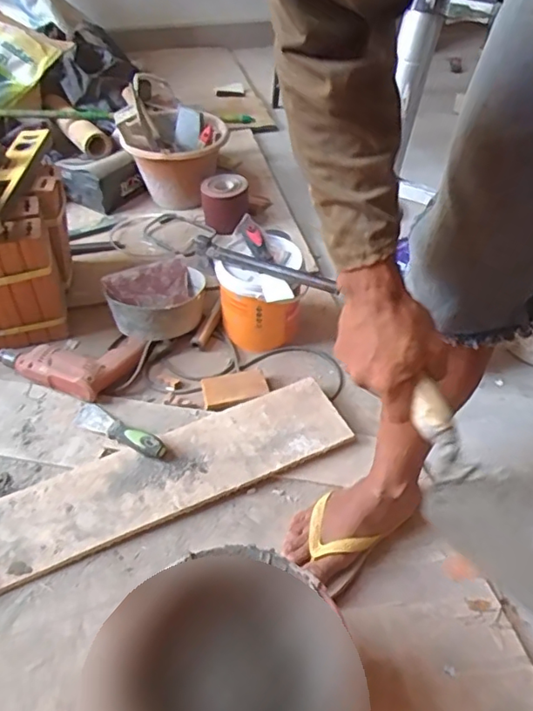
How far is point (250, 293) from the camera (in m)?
0.98
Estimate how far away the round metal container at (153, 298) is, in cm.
110.0
